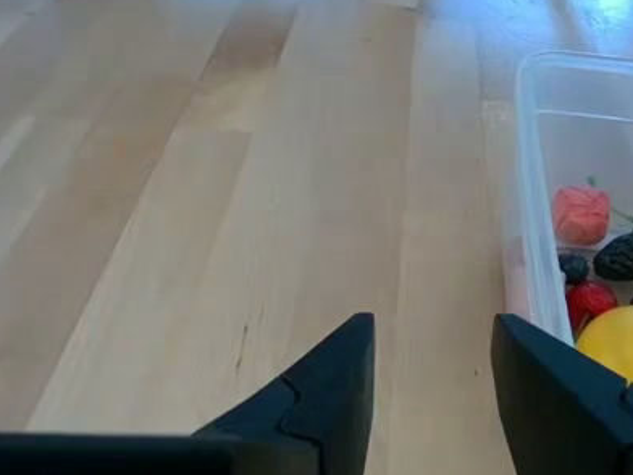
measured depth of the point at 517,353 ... 8cm.
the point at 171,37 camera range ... 41cm.
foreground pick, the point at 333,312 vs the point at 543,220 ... The point at 543,220.
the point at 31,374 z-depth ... 23cm.
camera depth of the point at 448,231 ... 28cm.
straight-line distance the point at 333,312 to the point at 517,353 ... 17cm.
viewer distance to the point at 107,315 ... 25cm.
